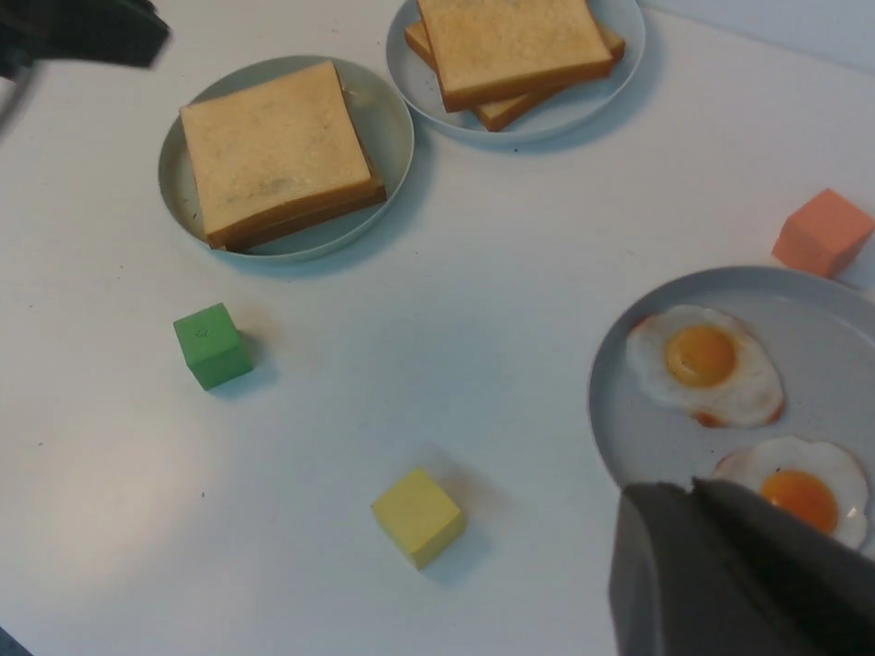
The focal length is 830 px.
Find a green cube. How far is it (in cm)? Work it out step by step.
Pixel: (207, 336)
Edge pixels: (197, 313), (227, 380)
Span in the image = √((227 - 197)² + (380 - 313)²) = 73 px
Physical span ≈ 4.7 cm
Depth = focal length × physical span / span in the image = 830 × 4.7 / 73 = 53.4 cm
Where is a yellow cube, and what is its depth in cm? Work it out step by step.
Pixel: (419, 515)
Edge pixels: (391, 487), (446, 547)
Span in the image = √((446 - 391)² + (547 - 487)²) = 81 px
Physical span ≈ 4.3 cm
Depth = focal length × physical span / span in the image = 830 × 4.3 / 81 = 44.1 cm
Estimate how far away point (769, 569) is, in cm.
8.9
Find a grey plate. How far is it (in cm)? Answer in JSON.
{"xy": [843, 351], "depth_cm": 47.2}
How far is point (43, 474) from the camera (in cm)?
52.5
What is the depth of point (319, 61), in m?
0.644
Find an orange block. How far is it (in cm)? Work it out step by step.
Pixel: (827, 230)
Edge pixels: (791, 215), (853, 258)
Span in the image = √((853 - 791)² + (258 - 215)²) = 75 px
Physical span ≈ 4.2 cm
Depth = focal length × physical span / span in the image = 830 × 4.2 / 75 = 46.5 cm
